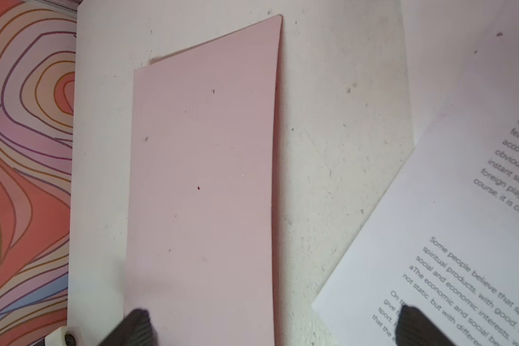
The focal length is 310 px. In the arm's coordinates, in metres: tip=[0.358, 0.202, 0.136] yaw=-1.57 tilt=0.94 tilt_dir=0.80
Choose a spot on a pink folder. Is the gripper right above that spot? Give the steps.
Pink folder: at (198, 268)
Where the gripper would land: (411, 262)
Offset right in the picture ≈ -0.208 m
Offset up in the picture ≈ -0.034 m
Picture right, in the arm's axes = (cos(yaw), sin(yaw)) = (cos(-1.57), sin(-1.57)) = (0.001, -1.000)
Picture up, in the arm's axes = (-sin(yaw), cos(yaw)) = (1.000, 0.001)
Move = offset right × picture right + offset up × picture up = -0.208 × (0.001, -1.000) + (-0.034) × (1.000, 0.001) = (-0.034, 0.208) m
Target = tip + move = (0.358, 0.202) + (-0.034, 0.208) = (0.324, 0.410) m
Length of the move = √((-0.034)² + 0.208²) = 0.211 m
Lined up (within 0.02 m)? 0.211 ≥ 0.02, so no
